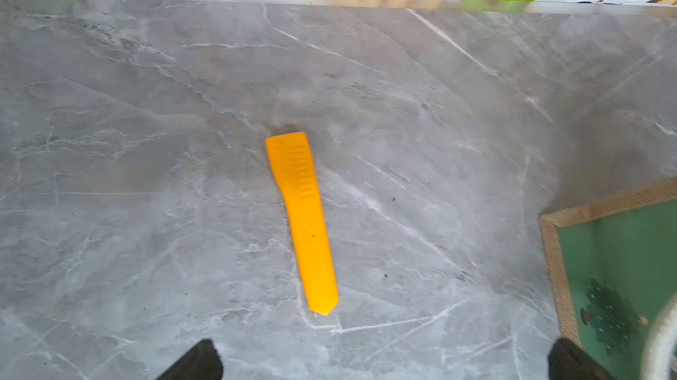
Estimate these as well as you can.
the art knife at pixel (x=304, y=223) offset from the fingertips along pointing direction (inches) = 6.1
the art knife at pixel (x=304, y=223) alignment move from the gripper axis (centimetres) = left: 6.2, down: 6.5
